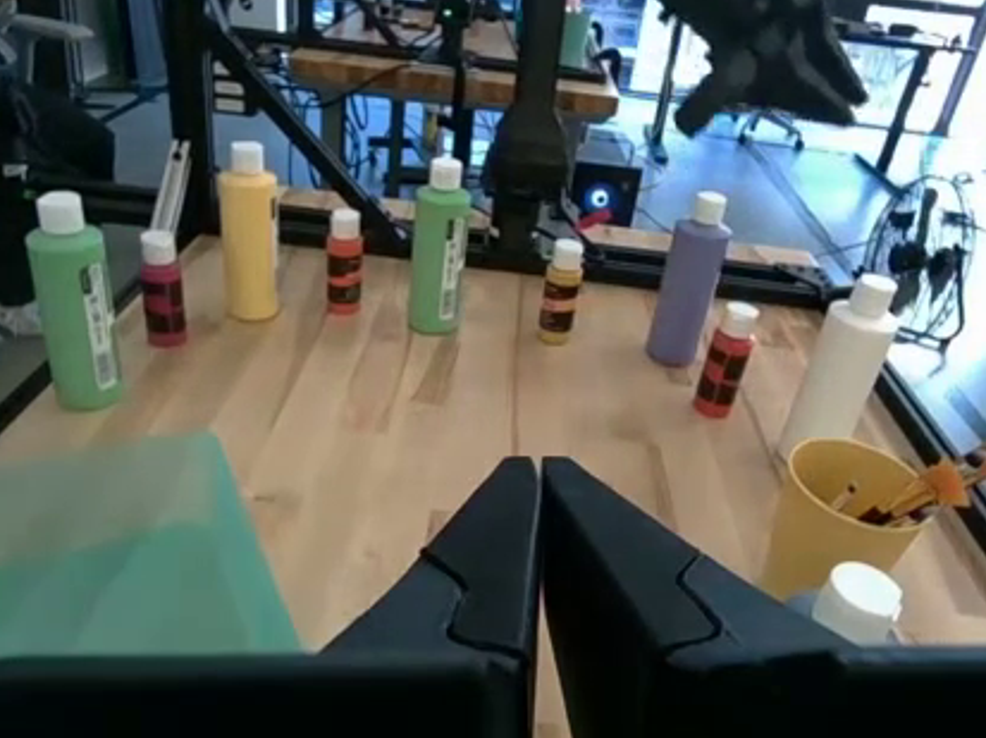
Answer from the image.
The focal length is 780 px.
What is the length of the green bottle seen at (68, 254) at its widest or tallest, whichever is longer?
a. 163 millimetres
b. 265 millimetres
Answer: a. 163 millimetres
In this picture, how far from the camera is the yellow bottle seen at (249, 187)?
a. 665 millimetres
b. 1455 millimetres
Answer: a. 665 millimetres
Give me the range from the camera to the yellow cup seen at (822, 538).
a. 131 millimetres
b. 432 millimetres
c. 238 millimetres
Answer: b. 432 millimetres
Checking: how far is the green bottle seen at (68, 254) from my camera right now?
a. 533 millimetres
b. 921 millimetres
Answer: a. 533 millimetres
